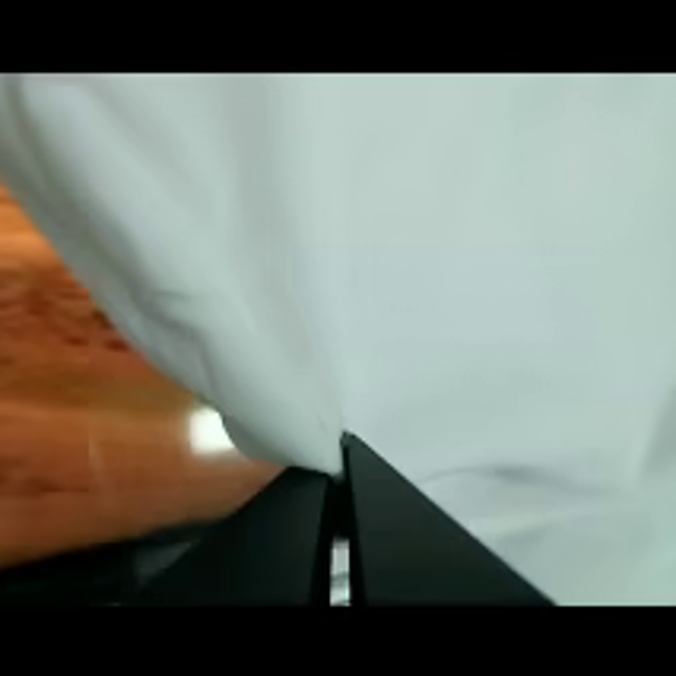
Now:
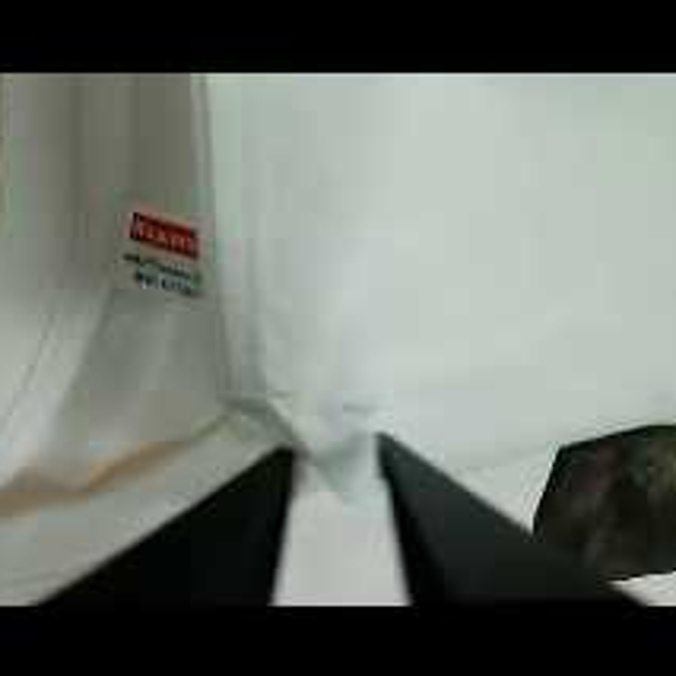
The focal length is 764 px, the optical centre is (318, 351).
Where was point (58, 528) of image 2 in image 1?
out of view
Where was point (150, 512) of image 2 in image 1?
out of view
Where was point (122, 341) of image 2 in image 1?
out of view
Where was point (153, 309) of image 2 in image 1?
out of view
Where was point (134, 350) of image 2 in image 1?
out of view
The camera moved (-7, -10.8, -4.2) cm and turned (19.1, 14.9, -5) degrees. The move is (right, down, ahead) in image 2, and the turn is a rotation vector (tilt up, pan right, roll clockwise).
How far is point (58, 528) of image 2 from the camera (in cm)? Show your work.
In image 1: out of view, so can't triangulate
Depth ≈ 18.5 cm
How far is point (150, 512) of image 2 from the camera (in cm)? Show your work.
In image 1: out of view, so can't triangulate
Depth ≈ 19.6 cm
